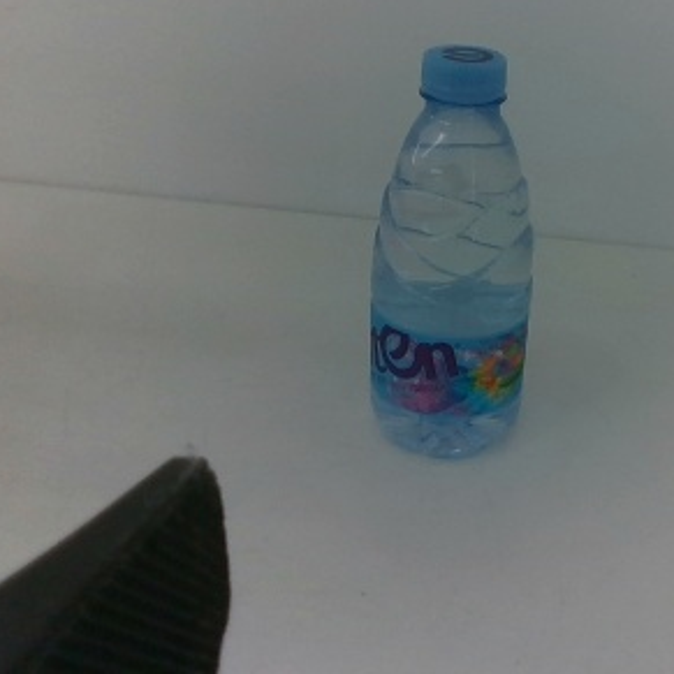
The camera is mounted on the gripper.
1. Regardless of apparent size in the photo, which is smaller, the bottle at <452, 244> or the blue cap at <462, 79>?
the blue cap
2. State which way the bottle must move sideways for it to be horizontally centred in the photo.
left
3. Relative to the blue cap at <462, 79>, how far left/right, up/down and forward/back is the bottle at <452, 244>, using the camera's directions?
left by 0.004 m; down by 0.059 m; forward by 0.018 m
